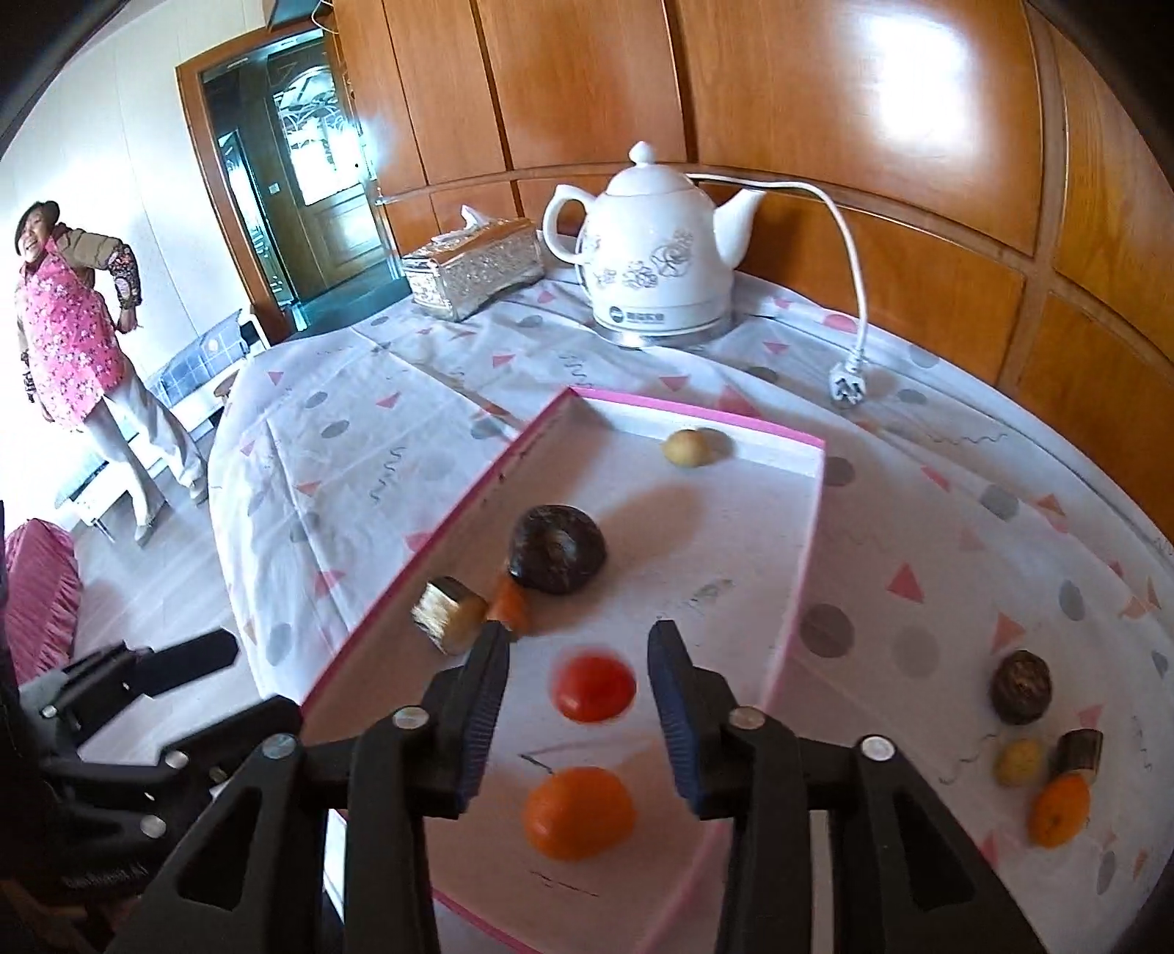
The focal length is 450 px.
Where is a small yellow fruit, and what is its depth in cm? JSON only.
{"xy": [688, 446], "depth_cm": 27.2}
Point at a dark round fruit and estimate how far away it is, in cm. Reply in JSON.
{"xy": [558, 558], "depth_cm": 22.3}
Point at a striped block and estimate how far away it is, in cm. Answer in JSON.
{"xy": [448, 613], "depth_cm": 20.3}
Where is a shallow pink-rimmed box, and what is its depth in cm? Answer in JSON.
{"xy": [441, 528], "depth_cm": 24.7}
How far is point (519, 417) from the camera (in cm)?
35.9
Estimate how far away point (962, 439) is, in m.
0.27
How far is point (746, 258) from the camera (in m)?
0.42
